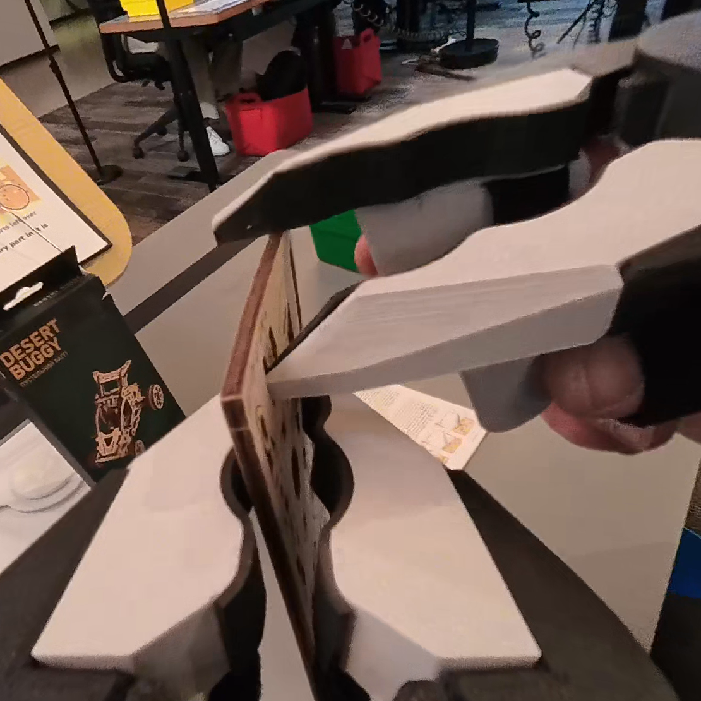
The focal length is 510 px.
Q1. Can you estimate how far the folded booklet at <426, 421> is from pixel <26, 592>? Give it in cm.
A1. 41.3 centimeters

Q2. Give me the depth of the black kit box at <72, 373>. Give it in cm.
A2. 34.4 centimeters

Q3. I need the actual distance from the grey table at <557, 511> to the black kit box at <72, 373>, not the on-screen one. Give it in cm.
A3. 36.8 centimeters

